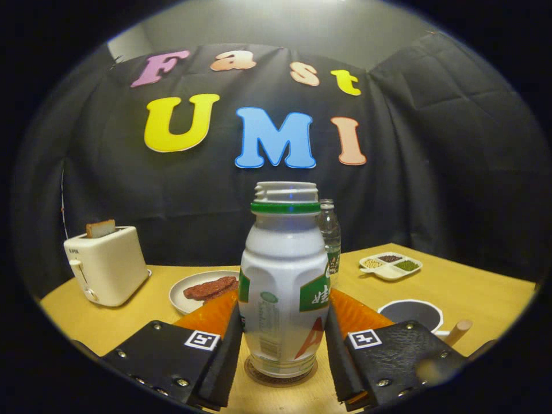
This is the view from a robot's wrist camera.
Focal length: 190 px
By how much does the camera's distance to pixel (209,163) exceed its distance to the white plate @ (179,295) in millimetres?
Taking the white plate @ (179,295) as the reference, pixel (209,163) is farther away by 361 mm.
Camera distance of the white juice bottle @ (284,276) in millimetres?
From the viewpoint of this photo, the white juice bottle @ (284,276) is 88 mm away.
does the camera sit more than 2000 mm from pixel (365,142)
No.
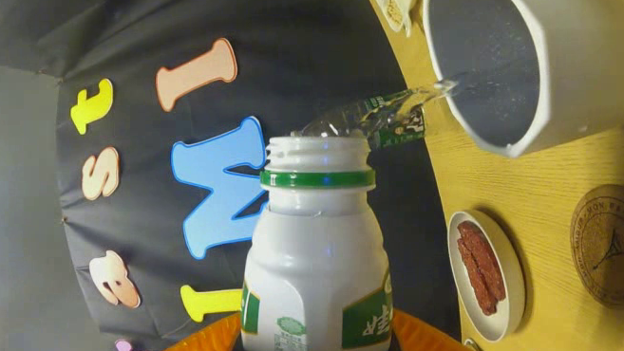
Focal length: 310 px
Camera distance of pixel (121,109) in millimetres?
From the viewpoint of this photo, pixel (121,109) is 854 mm away.
does the camera sit more than 2000 mm from pixel (104,59)
No.
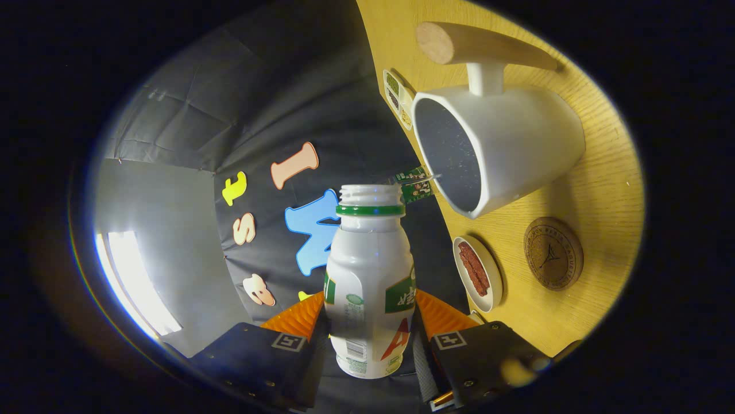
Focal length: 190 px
Camera distance of the small white dish @ (482,288) in millimetres?
From the viewpoint of this photo, the small white dish @ (482,288) is 315 mm away.
does the camera sit more than 50 mm from the bottle @ (370,282)
Yes.
